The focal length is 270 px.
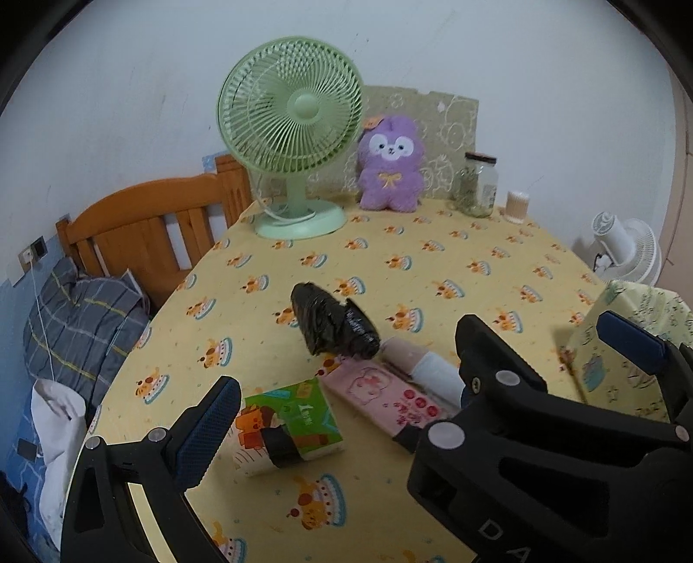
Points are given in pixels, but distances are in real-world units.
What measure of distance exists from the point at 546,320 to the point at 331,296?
0.829 ft

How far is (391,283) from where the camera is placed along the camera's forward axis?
1.041 feet

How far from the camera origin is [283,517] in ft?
0.396

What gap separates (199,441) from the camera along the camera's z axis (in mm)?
70

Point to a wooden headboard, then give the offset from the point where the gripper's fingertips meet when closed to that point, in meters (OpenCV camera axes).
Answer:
[143,225], offset (-0.624, -0.270, 0.476)

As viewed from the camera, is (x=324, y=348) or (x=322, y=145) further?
(x=322, y=145)

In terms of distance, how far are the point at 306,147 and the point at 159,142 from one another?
21.17 inches

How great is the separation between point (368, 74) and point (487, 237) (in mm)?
438

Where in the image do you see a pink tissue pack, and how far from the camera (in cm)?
(385,398), 18.3 cm

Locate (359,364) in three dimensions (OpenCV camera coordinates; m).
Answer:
(0.008, 0.050, 0.214)

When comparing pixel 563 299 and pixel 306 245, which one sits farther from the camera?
pixel 306 245

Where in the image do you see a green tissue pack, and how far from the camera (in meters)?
(286, 424), 0.152 meters

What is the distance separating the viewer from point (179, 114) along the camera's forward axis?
1.474 feet

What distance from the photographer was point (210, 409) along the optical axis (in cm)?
8.1

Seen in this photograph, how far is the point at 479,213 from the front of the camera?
0.512 metres

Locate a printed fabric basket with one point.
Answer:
(593,368)

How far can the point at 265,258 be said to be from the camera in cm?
37.5

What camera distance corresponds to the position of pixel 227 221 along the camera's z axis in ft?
2.012

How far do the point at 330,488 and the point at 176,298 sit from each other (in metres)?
0.298

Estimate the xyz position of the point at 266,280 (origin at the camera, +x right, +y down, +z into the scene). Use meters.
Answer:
(-0.105, -0.028, 0.326)
